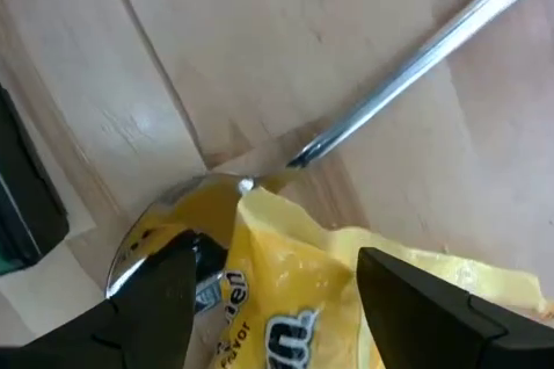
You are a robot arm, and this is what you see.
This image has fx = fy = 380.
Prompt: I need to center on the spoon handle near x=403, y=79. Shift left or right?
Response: right

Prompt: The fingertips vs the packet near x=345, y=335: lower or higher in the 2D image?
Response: higher

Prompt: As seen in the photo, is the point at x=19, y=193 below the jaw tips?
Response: nope

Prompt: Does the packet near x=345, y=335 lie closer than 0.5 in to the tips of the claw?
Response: nope

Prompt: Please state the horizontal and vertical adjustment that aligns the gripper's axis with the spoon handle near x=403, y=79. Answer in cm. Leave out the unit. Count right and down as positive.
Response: (4.1, -5.0)

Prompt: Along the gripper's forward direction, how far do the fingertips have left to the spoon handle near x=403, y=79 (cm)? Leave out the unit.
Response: 3.8

